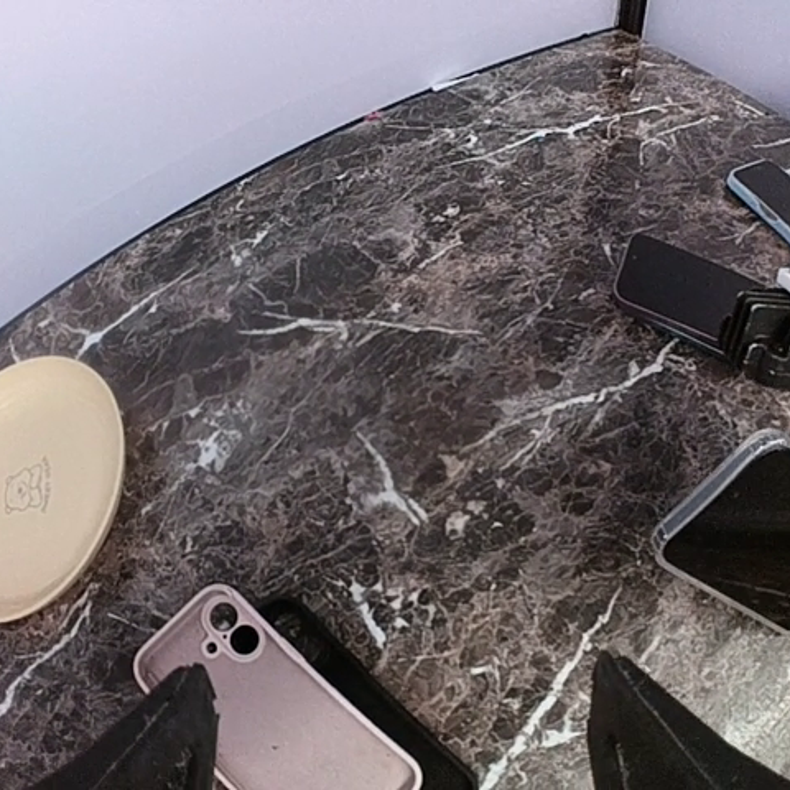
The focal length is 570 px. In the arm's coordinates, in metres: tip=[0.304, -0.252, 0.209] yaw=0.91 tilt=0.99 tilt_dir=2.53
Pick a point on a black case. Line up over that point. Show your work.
Black case: at (292, 618)
Spot straight below the gripper: (431, 710)
Gap right in the picture ~ -0.074 m
Gap up in the picture ~ 0.050 m
Picture right, in the arm's axes = (cos(yaw), sin(yaw)) = (cos(0.91), sin(0.91)) = (0.614, 0.790)
Picture up, in the arm's axes = (-sin(yaw), cos(yaw)) = (-0.790, 0.614)
Move = gap right * picture right + gap up * picture up = -0.074 * (0.614, 0.790) + 0.050 * (-0.790, 0.614) = (-0.085, -0.028) m
Target = tip + move = (0.304, -0.252) + (-0.085, -0.028) = (0.219, -0.280) m
Distance to move = sqrt((-0.085)**2 + (-0.028)**2) = 0.089 m
Lined up before moving (within 0.02 m)? 0.089 >= 0.02, so no
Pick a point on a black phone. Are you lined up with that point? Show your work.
Black phone: at (672, 288)
Spot straight below the gripper: (431, 710)
Gap right in the picture ~ 0.180 m
Gap up in the picture ~ 0.248 m
Picture right, in the arm's axes = (cos(yaw), sin(yaw)) = (cos(0.91), sin(0.91)) = (0.614, 0.790)
Picture up, in the arm's axes = (-sin(yaw), cos(yaw)) = (-0.790, 0.614)
Move = gap right * picture right + gap up * picture up = 0.180 * (0.614, 0.790) + 0.248 * (-0.790, 0.614) = (-0.085, 0.294) m
Target = tip + move = (0.304, -0.252) + (-0.085, 0.294) = (0.219, 0.042) m
Distance to move = sqrt((-0.085)**2 + 0.294**2) = 0.306 m
Lined up (within 0.02 m)? 0.306 >= 0.02, so no
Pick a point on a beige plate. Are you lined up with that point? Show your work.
Beige plate: at (20, 481)
Spot straight below the gripper: (431, 710)
Gap right in the picture ~ -0.287 m
Gap up in the picture ~ 0.131 m
Picture right, in the arm's axes = (cos(yaw), sin(yaw)) = (cos(0.91), sin(0.91)) = (0.614, 0.790)
Picture up, in the arm's axes = (-sin(yaw), cos(yaw)) = (-0.790, 0.614)
Move = gap right * picture right + gap up * picture up = -0.287 * (0.614, 0.790) + 0.131 * (-0.790, 0.614) = (-0.280, -0.146) m
Target = tip + move = (0.304, -0.252) + (-0.280, -0.146) = (0.024, -0.398) m
Distance to move = sqrt((-0.280)**2 + (-0.146)**2) = 0.316 m
Lined up (within 0.02 m)? 0.316 >= 0.02, so no
